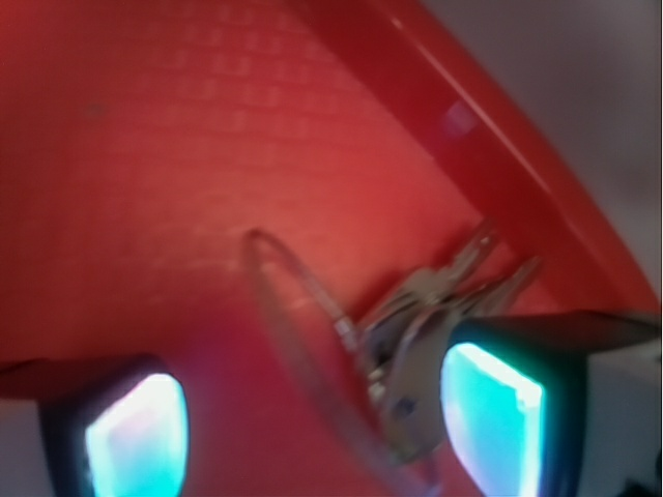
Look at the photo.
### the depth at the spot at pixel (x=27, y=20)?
3.1 in

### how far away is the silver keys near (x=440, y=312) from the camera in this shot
3.0 in

